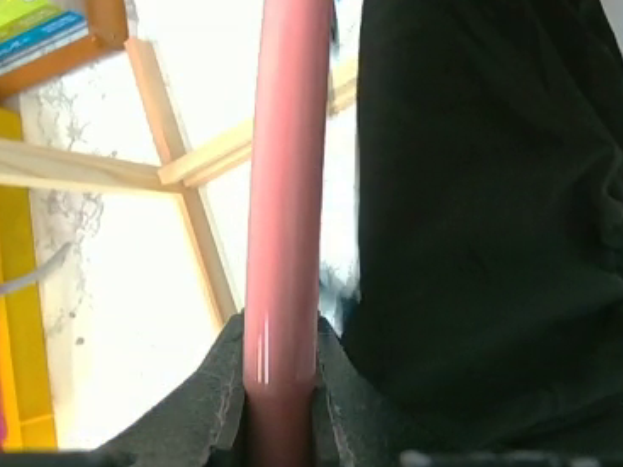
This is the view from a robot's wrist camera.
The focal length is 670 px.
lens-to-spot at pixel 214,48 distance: 54.7 centimeters
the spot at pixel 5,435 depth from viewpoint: 54.7 centimeters
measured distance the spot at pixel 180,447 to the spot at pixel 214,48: 50.6 centimeters
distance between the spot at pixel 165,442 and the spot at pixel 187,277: 47.8 centimeters
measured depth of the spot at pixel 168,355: 55.4 centimeters
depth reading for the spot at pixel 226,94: 54.0 centimeters
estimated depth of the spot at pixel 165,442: 8.0 centimeters
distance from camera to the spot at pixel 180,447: 7.8 centimeters
